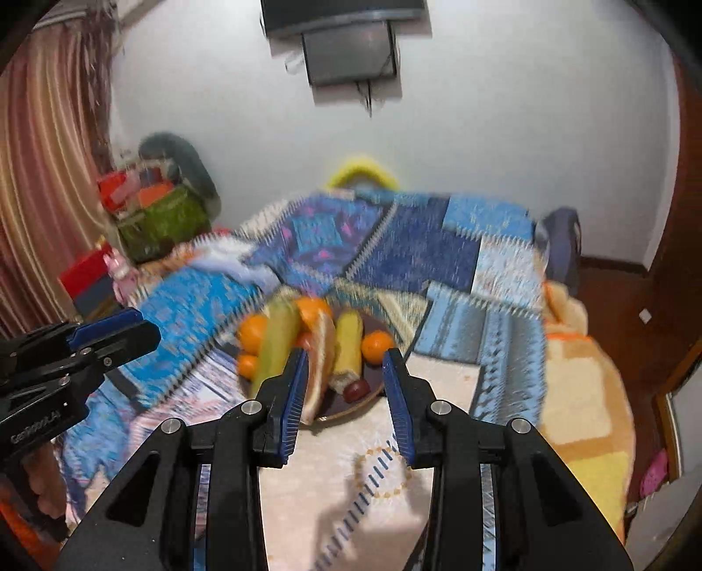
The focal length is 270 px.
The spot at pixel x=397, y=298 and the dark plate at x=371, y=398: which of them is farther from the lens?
spot at pixel x=397, y=298
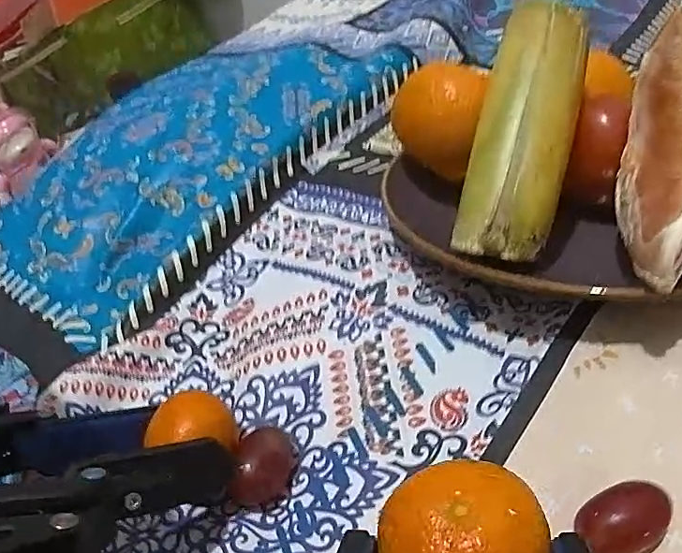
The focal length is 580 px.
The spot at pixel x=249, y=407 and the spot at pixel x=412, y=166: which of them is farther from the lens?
spot at pixel x=412, y=166
